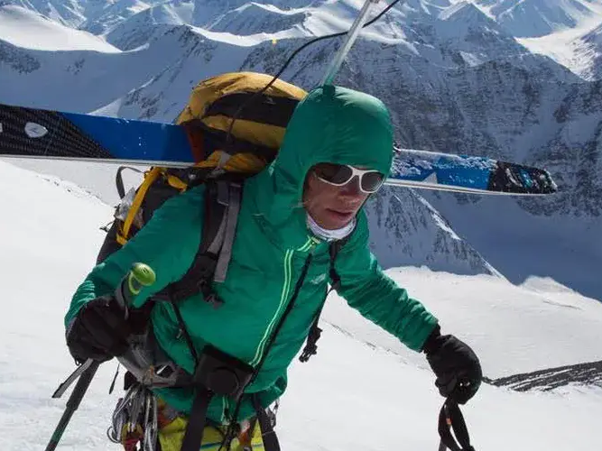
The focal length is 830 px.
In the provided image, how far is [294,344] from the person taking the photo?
390cm

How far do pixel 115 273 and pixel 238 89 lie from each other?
4.09 feet

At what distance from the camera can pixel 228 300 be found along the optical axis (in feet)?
11.4

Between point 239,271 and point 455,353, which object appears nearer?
point 239,271

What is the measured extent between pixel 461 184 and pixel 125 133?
2.42 meters

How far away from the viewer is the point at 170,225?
3240 millimetres

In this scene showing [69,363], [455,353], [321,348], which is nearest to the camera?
[455,353]

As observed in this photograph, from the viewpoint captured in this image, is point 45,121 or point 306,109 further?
point 45,121

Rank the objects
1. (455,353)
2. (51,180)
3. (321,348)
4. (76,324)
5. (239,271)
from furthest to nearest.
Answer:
(51,180) > (321,348) > (455,353) > (239,271) > (76,324)

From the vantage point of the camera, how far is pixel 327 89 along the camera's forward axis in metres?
3.37

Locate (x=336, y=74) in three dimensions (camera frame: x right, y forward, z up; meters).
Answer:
(0.16, 4.00, 0.72)

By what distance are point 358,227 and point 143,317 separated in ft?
3.96

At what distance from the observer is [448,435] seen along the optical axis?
4.09 m

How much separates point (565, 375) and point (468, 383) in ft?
136

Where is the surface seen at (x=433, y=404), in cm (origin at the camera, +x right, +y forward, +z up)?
(193, 1262, -266)

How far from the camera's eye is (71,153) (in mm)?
4346

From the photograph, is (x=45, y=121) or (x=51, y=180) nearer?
(x=45, y=121)

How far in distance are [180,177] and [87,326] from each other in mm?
1194

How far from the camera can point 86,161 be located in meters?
4.58

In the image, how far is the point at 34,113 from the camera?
4.53 metres

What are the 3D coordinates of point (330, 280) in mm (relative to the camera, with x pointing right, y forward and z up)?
(135, 4017, -266)

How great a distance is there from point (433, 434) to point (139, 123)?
5.82 meters

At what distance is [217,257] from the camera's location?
3346 millimetres
